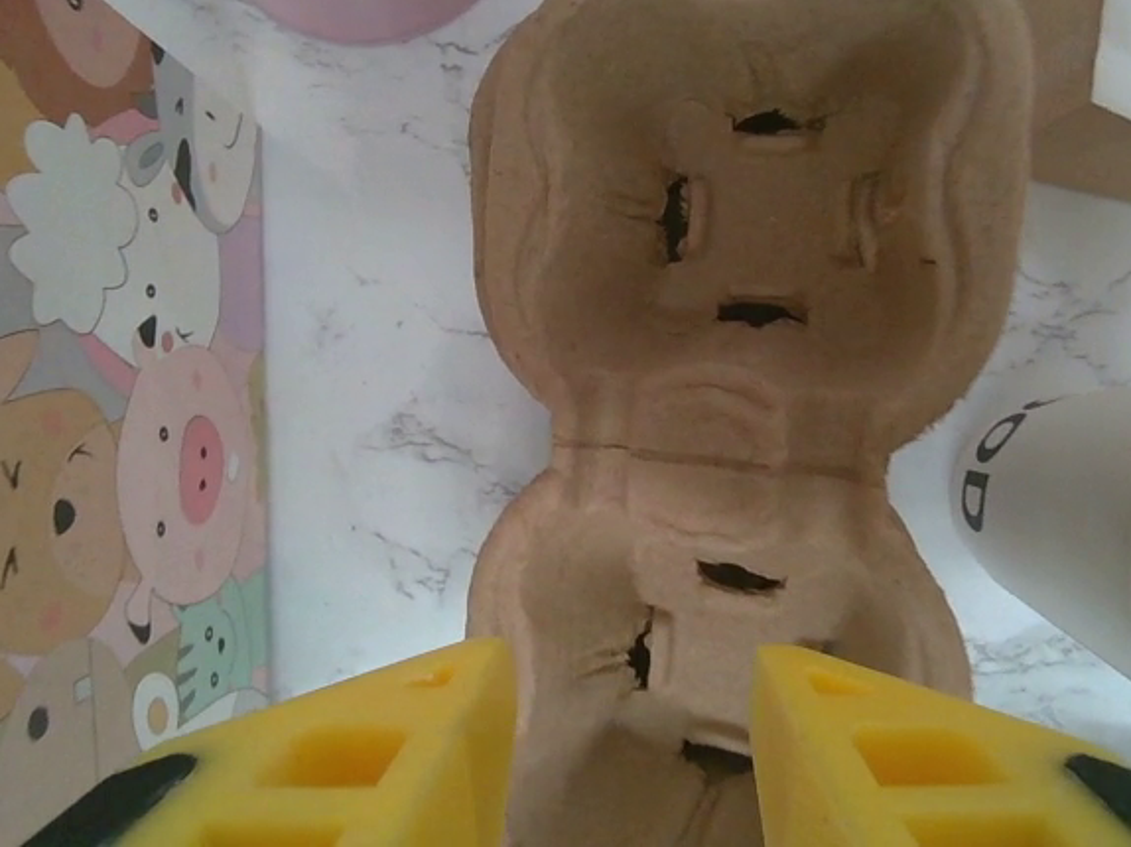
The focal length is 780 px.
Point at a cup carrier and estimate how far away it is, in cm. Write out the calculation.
Pixel: (730, 394)
Edge pixels: (514, 374), (975, 376)
Apparent span = sqrt((975 - 514)^2 + (376 - 374)^2) = 461 px
Physical span ≈ 9.2 cm
Depth = focal length * physical span / apparent span = 780 * 9.2 / 461 = 15.6 cm
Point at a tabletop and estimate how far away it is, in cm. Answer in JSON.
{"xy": [375, 355], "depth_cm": 24.9}
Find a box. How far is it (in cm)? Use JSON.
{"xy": [1124, 79], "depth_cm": 20.3}
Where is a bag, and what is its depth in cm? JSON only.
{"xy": [119, 394], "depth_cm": 17.5}
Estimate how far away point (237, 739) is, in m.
0.067
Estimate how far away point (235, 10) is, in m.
0.249
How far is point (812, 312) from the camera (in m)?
0.186
